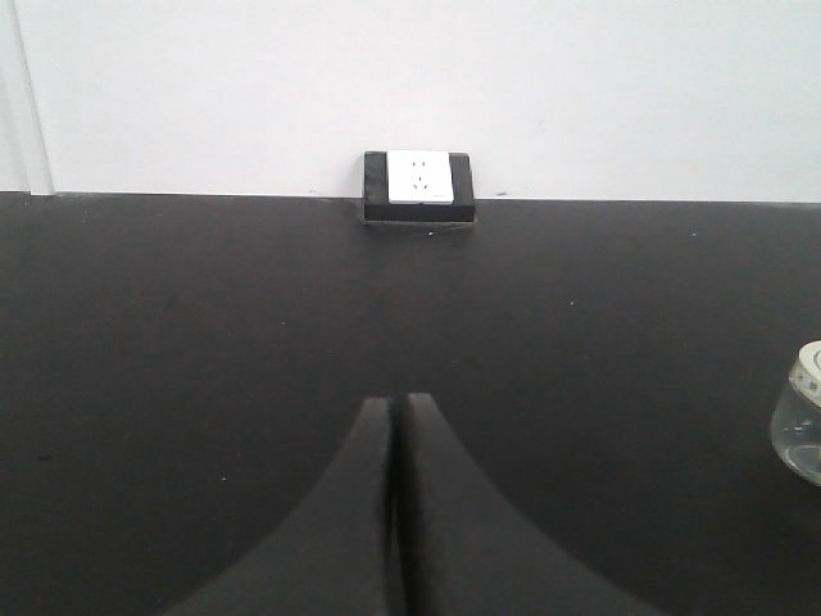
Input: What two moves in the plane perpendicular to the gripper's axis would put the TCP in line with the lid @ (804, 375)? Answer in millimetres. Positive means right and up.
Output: (+274, -142)
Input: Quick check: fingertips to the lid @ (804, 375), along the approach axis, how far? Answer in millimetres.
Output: 262
